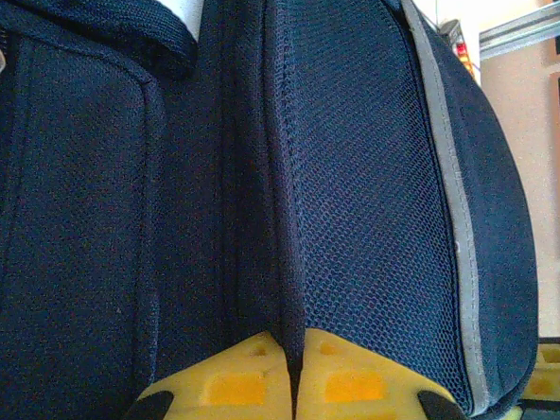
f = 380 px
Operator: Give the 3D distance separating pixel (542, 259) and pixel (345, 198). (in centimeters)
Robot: 68.5
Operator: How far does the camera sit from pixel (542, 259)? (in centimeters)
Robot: 64.9
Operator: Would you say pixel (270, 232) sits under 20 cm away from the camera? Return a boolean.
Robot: true
